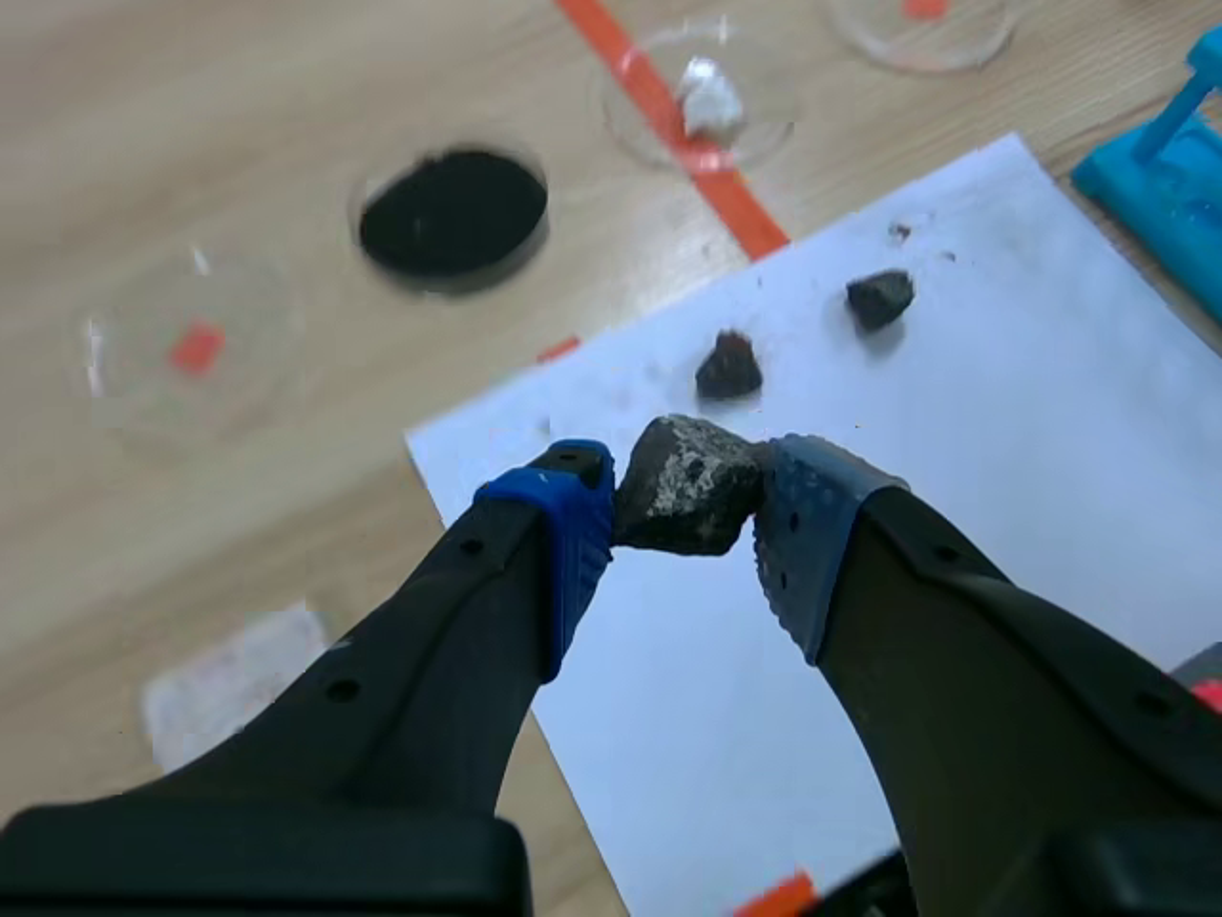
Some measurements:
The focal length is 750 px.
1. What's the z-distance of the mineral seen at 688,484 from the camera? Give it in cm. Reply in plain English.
The mineral seen at 688,484 is at a depth of 12.5 cm.
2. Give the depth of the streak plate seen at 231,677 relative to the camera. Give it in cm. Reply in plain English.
Relative to the camera, the streak plate seen at 231,677 sits at a depth of 24.6 cm.
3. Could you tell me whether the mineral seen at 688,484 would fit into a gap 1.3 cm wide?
No
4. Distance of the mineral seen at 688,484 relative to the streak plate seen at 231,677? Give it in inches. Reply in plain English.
Measured point to point, the streak plate seen at 231,677 and the mineral seen at 688,484 are 7.7 in apart.
